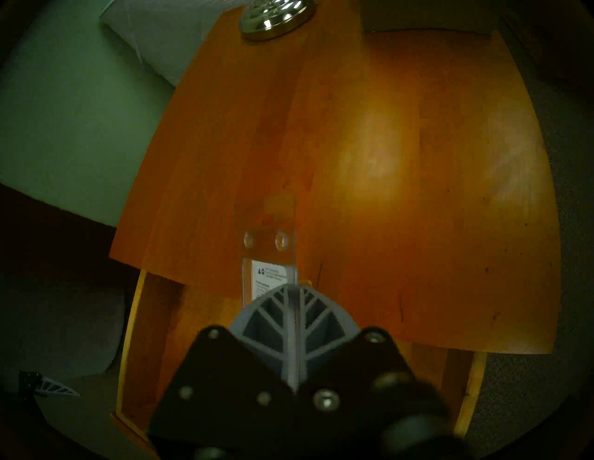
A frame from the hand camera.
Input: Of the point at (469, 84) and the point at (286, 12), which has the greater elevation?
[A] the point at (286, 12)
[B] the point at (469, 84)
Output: [A] the point at (286, 12)
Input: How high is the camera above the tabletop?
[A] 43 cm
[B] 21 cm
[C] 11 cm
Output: [B] 21 cm
